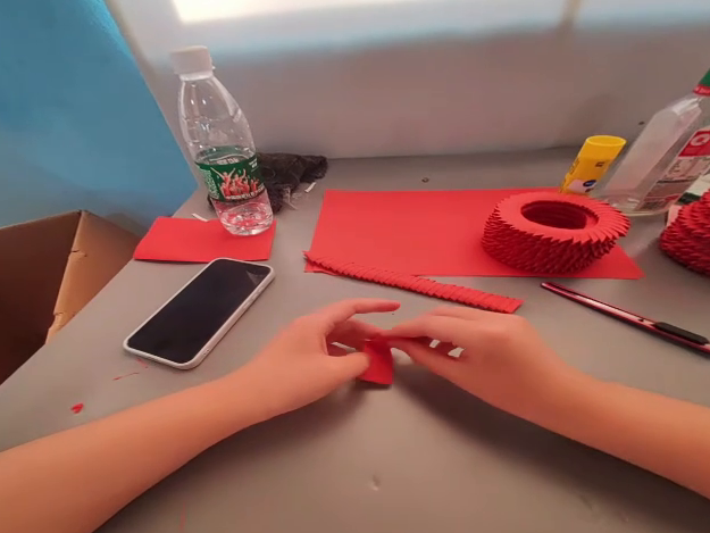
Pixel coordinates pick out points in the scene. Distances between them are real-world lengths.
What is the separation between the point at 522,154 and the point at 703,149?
8.51 inches

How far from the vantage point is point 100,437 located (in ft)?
0.512

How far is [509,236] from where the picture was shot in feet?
1.158

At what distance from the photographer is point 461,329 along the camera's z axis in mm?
208

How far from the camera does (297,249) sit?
1.312 feet

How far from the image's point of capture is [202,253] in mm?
383

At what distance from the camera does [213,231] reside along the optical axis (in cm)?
43.0

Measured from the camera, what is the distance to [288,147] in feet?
1.833

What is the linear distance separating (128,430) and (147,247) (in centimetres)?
28.7

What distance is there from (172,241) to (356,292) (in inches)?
9.10

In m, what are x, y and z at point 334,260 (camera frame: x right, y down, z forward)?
(-0.023, -0.009, 0.375)

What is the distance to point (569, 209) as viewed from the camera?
1.241 ft

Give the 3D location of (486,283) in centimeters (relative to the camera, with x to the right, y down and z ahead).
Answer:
(12.2, 2.2, 35.4)

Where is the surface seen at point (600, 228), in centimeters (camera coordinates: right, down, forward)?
(20.6, -4.1, 33.6)

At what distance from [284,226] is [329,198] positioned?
0.095m

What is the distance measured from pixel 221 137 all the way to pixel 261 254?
15.5 cm

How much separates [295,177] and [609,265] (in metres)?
0.394

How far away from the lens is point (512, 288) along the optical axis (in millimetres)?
351
